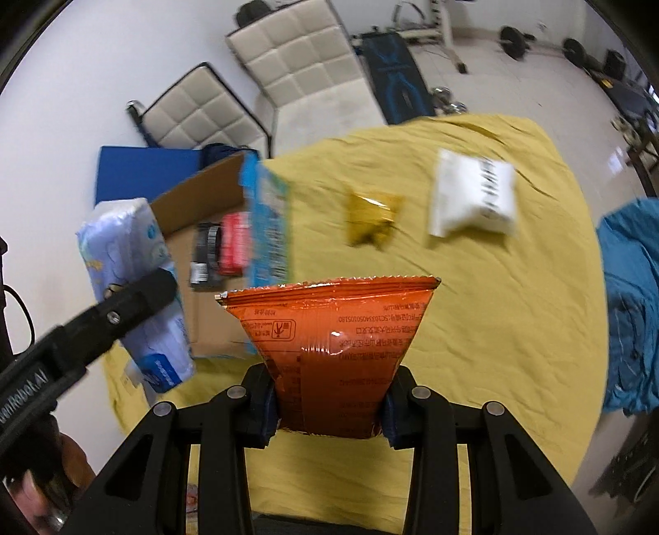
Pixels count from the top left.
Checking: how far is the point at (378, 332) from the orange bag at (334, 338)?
Just about 14 mm.
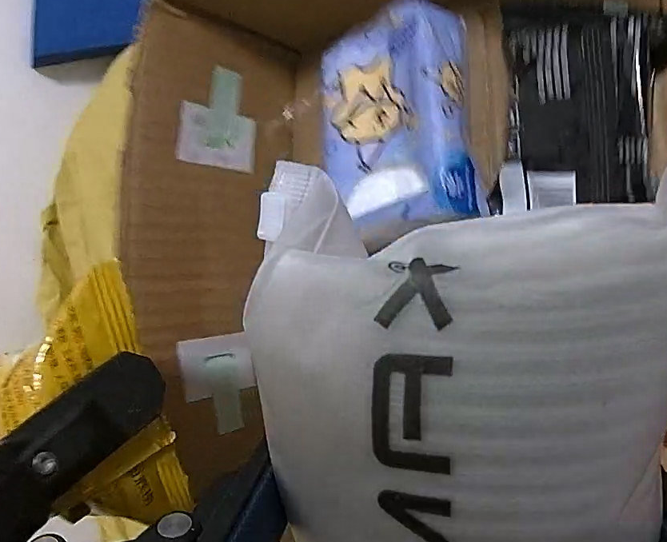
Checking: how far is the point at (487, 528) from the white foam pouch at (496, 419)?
Just about 20 mm.
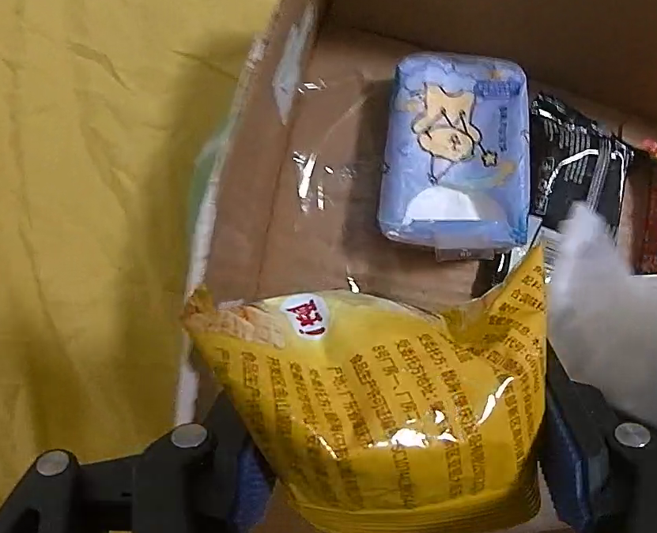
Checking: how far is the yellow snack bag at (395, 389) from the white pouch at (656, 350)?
Just about 86 mm.
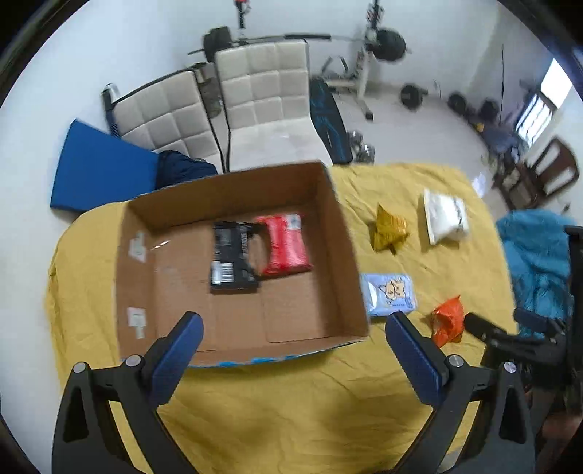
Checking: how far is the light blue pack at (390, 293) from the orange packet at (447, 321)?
Just about 125 mm.
